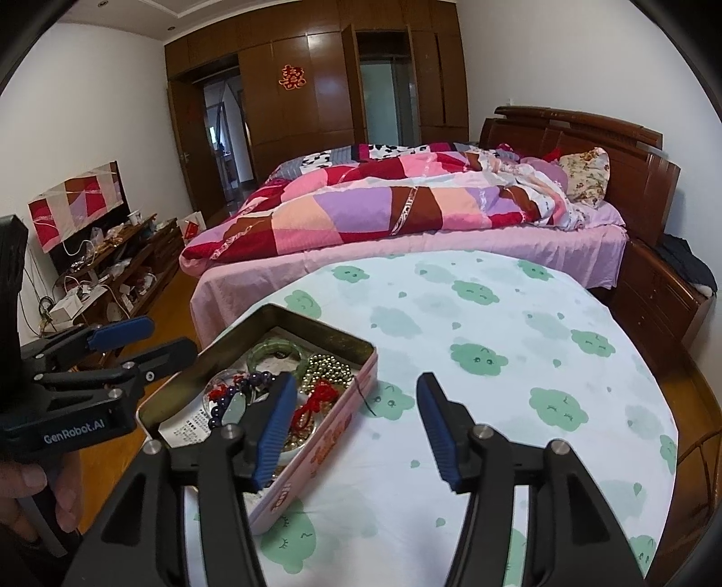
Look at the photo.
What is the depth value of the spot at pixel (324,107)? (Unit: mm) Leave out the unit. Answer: 2509
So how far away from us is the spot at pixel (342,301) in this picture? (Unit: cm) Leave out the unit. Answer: 38.0
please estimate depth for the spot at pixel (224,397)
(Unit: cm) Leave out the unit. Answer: 23.4
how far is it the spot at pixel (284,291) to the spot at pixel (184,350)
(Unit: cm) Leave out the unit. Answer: 27.7
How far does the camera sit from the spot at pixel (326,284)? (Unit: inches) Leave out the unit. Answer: 16.2
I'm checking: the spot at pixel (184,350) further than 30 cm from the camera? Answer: no
